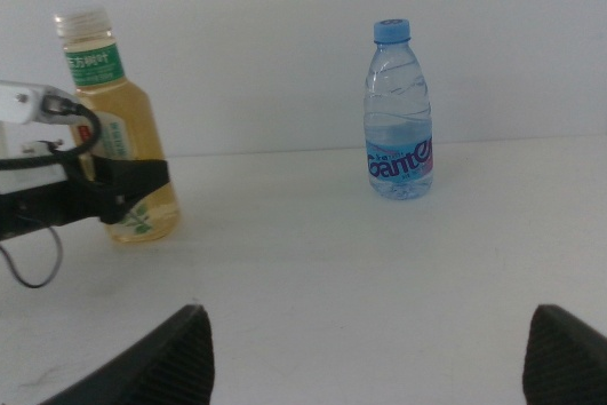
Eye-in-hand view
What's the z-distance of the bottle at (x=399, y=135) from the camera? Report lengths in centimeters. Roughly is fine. 48 cm
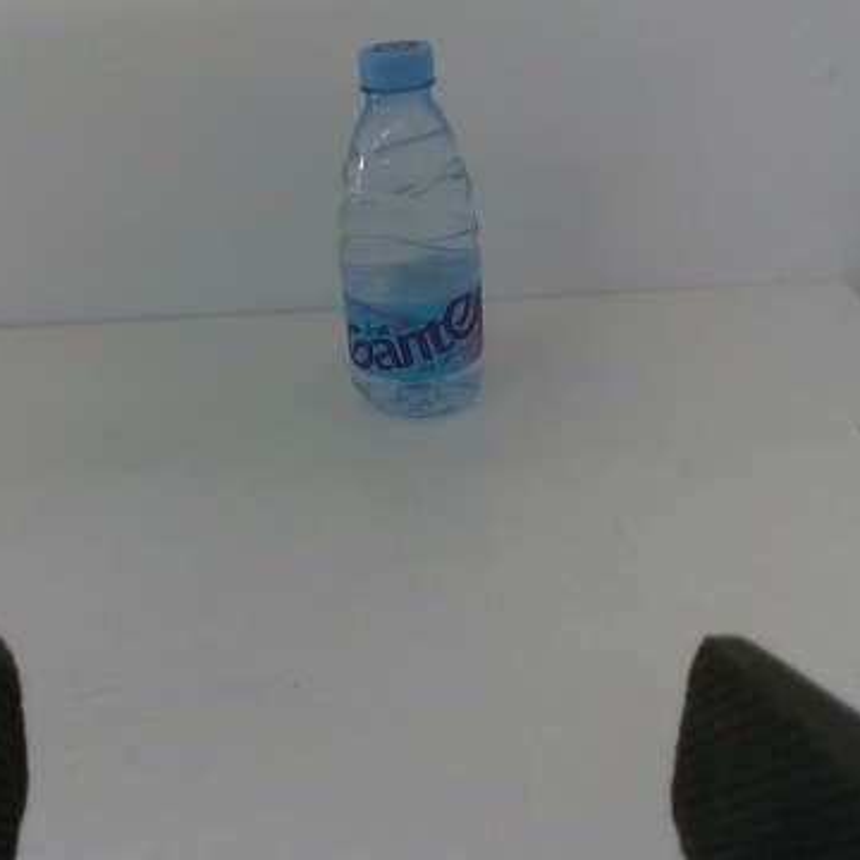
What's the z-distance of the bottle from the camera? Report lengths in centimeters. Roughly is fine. 47 cm
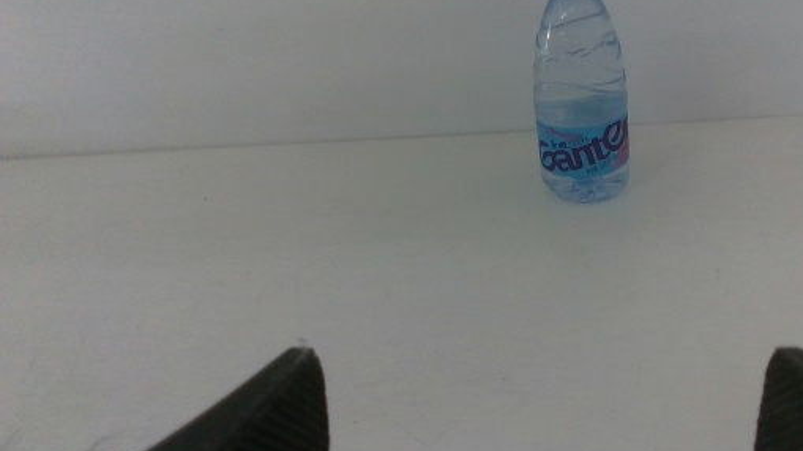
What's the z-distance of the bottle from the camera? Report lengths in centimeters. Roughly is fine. 47 cm
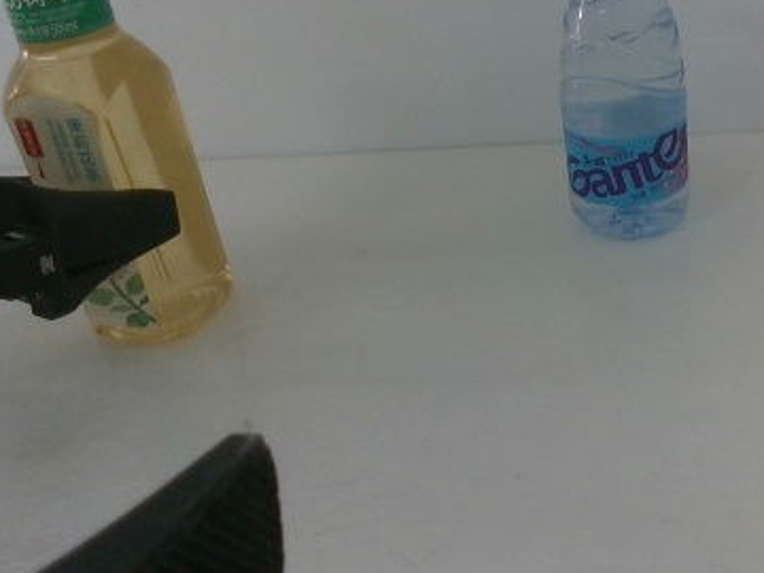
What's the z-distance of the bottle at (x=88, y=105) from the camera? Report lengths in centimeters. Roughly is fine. 40 cm
